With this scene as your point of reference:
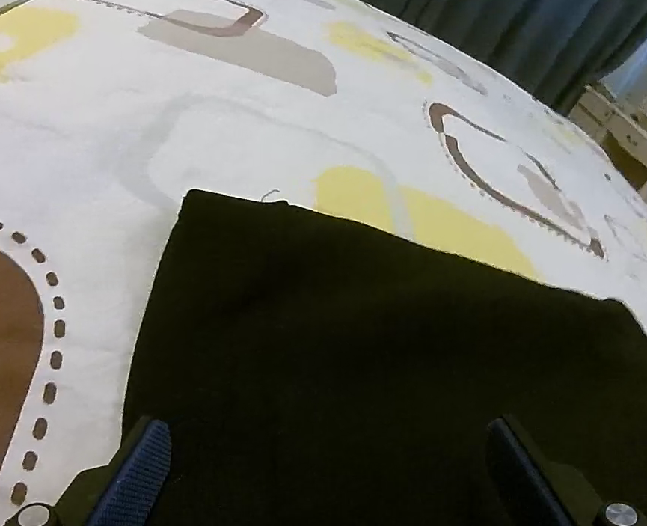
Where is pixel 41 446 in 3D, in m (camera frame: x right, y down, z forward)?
(-0.076, 0.047, 0.098)

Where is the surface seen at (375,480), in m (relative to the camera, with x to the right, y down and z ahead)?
(0.016, 0.067, 0.129)

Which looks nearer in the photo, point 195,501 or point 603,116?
point 195,501

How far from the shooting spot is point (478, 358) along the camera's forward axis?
0.605 feet

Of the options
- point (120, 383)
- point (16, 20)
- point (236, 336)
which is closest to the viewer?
point (120, 383)

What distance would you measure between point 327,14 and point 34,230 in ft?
2.608

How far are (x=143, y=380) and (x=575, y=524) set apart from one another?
0.118m

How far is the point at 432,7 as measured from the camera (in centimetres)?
261.4

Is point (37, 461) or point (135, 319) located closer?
point (37, 461)

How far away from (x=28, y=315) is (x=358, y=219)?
0.181 m

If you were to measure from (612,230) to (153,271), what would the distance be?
69.1cm

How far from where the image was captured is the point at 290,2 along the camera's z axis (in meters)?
0.723

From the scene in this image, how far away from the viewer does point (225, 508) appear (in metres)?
0.104

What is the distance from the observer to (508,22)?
262.9 centimetres

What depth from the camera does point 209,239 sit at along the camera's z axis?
0.169 meters

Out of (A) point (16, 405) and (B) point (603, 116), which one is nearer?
(A) point (16, 405)

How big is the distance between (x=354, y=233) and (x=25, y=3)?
15.20 inches

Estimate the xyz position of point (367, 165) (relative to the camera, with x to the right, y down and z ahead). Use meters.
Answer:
(0.031, -0.070, 0.322)

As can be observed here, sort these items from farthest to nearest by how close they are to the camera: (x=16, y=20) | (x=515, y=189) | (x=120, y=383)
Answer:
(x=515, y=189) > (x=16, y=20) > (x=120, y=383)

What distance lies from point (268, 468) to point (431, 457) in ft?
0.195

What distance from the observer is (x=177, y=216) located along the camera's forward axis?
6.89 inches

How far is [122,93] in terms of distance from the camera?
9.85 inches

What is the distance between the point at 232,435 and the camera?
0.399 feet
